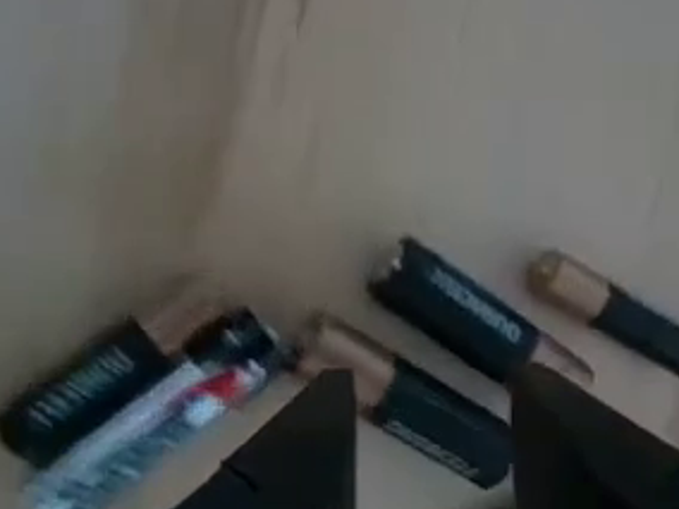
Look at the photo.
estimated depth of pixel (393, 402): 14.5 centimeters
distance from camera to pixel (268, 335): 13.9 centimeters
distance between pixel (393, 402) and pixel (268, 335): 2.7 centimeters
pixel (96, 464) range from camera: 13.2 centimeters
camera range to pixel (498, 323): 15.0 centimeters
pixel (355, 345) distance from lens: 14.5 centimeters
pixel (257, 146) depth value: 14.5 centimeters
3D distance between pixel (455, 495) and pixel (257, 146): 8.3 centimeters
